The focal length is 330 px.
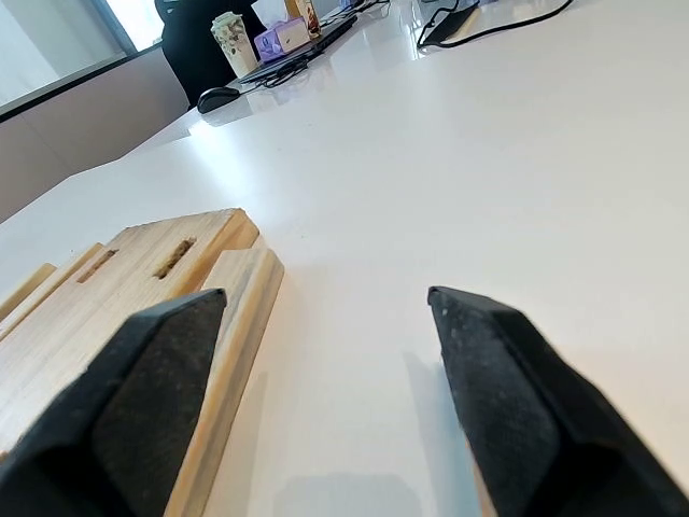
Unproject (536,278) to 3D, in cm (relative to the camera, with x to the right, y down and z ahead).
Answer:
(8.0, 0.1, 13.0)

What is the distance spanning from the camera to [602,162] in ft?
0.540

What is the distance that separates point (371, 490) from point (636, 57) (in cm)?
32.9

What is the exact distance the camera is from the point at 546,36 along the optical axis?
32.5cm

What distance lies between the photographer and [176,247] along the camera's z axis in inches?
8.36

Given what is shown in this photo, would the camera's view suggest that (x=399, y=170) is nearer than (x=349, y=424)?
No

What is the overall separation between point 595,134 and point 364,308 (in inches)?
6.55

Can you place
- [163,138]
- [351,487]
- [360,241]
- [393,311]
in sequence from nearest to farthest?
[351,487] → [393,311] → [360,241] → [163,138]

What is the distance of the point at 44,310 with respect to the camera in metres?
0.216

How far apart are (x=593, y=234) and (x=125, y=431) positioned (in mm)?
170

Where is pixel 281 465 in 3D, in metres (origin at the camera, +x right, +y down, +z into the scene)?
(-0.019, 0.067, 0.116)

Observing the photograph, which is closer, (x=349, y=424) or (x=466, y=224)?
(x=349, y=424)

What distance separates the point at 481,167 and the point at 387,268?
96 millimetres

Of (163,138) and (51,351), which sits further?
(163,138)

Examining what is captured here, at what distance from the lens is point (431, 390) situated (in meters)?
0.114

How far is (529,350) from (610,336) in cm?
6.6

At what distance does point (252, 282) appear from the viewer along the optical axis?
0.558 ft

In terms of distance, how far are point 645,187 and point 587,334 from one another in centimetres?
8.6

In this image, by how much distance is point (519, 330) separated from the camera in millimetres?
67

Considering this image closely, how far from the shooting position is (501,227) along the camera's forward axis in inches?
6.21

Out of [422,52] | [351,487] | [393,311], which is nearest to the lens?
[351,487]

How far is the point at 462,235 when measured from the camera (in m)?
0.164

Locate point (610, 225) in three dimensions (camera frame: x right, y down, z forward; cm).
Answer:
(11.4, -2.1, 13.5)
